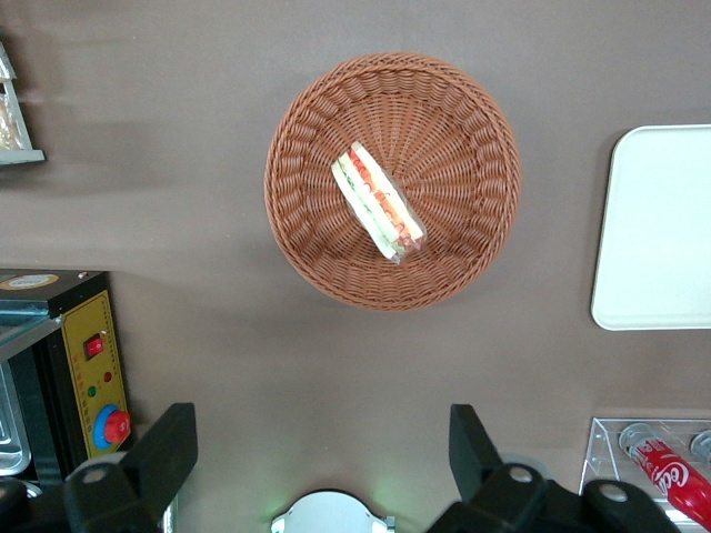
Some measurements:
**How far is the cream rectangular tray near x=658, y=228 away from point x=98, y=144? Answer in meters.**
0.723 m

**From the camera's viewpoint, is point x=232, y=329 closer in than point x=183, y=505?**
yes

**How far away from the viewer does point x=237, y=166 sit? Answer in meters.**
0.544 m

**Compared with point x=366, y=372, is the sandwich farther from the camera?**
no

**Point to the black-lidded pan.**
I can't see the black-lidded pan here.

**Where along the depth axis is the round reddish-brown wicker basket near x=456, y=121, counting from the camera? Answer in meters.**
0.510 m

